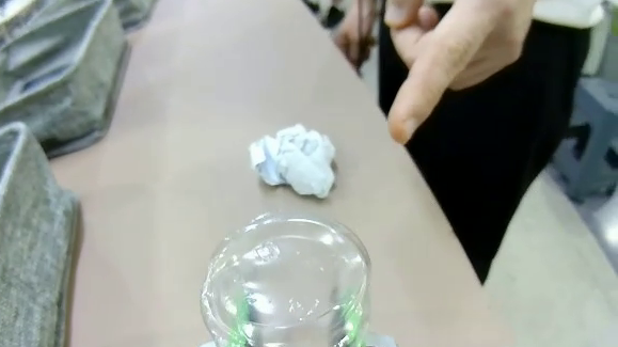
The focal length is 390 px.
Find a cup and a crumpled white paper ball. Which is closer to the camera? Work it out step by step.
Cup: at (285, 293), depth ≈ 10.5 cm
Crumpled white paper ball: at (296, 159), depth ≈ 26.8 cm
Comparison: 10.5 < 26.8
Closer: cup
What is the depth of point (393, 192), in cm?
27.6
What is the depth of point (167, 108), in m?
0.399
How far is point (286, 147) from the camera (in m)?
0.271
